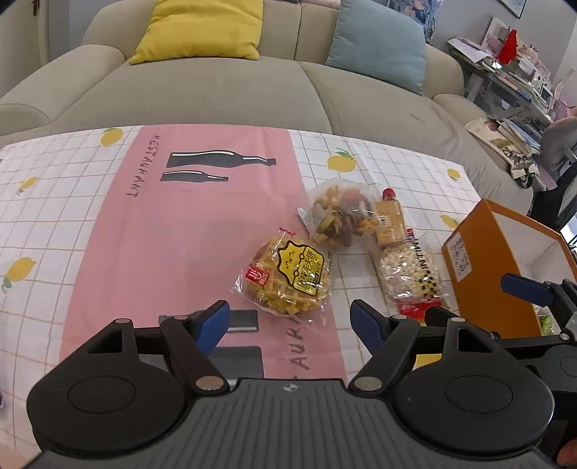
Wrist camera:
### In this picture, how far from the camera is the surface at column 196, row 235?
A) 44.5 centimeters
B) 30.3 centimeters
B

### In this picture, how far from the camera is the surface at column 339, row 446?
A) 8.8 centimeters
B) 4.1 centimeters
B

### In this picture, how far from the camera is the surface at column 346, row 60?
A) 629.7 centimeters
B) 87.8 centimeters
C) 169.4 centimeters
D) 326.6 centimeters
B

